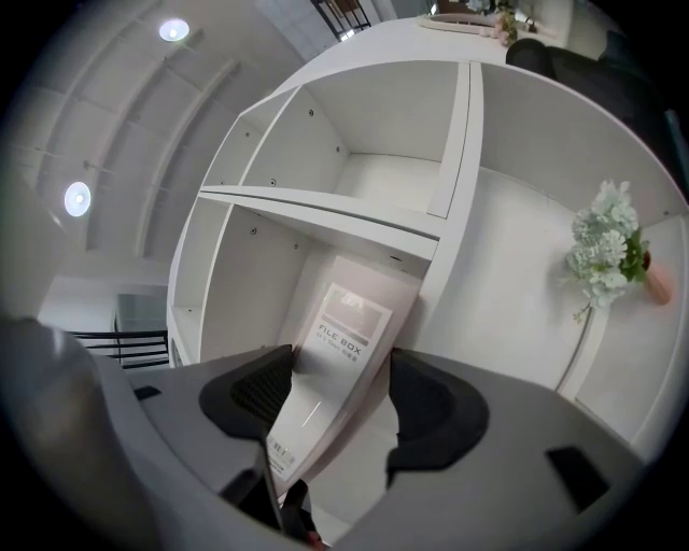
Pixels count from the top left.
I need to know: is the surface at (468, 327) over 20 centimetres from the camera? yes
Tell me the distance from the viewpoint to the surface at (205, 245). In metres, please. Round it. 0.46 metres
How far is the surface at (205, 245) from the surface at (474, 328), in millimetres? 806 millimetres
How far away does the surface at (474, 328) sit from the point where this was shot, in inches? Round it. 11 inches
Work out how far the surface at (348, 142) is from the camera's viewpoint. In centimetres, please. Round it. 39 centimetres
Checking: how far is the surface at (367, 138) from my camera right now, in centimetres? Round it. 35 centimetres
